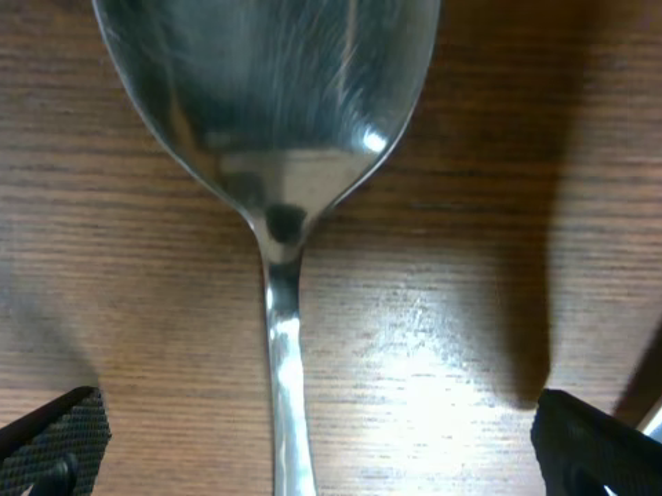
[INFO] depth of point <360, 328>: 9 centimeters
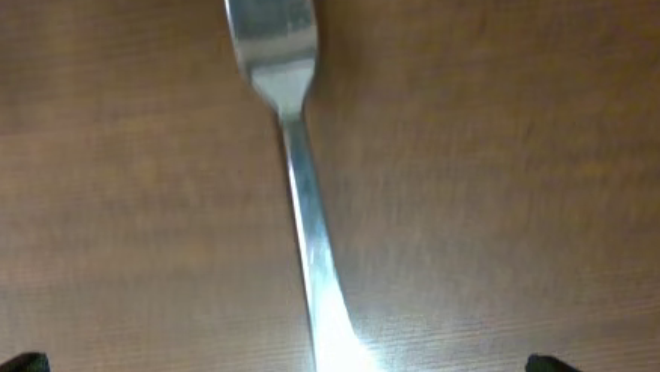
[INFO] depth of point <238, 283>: 16 centimeters
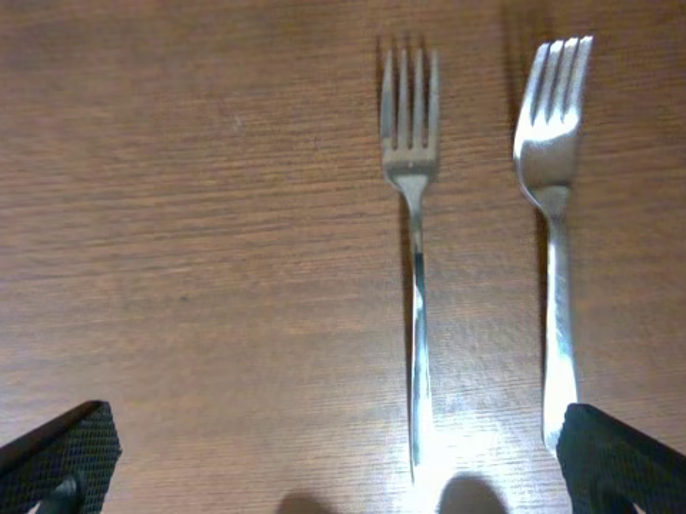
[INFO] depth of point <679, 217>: 21 centimeters
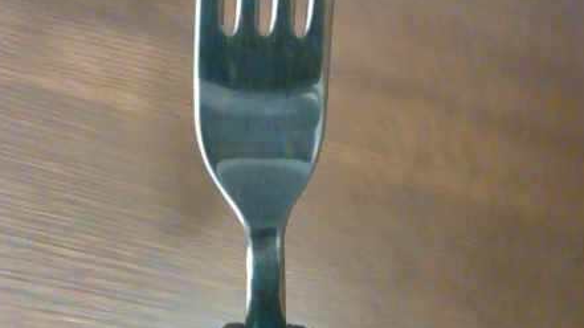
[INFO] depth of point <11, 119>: 19 centimeters
